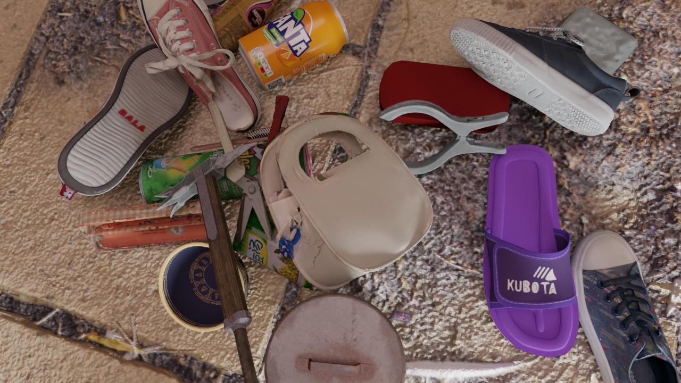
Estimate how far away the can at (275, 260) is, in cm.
63.2
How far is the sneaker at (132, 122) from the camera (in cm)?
67.4
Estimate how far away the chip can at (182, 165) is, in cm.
65.4
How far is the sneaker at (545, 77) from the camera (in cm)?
60.7
